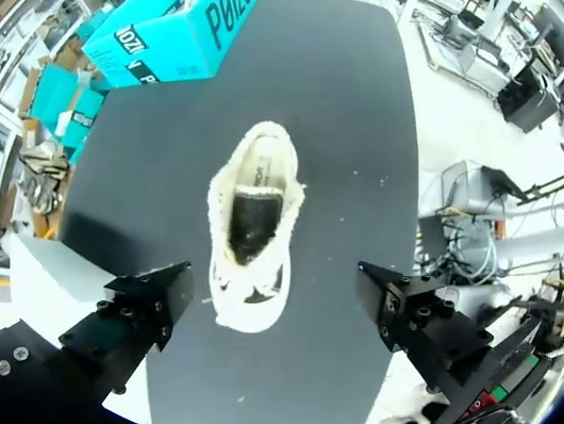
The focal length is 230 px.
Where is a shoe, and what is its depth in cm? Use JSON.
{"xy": [256, 195], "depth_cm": 23.4}
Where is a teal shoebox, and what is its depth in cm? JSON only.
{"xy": [150, 43], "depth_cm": 28.5}
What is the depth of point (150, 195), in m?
0.327
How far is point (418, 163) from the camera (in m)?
0.303
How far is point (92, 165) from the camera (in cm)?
36.1
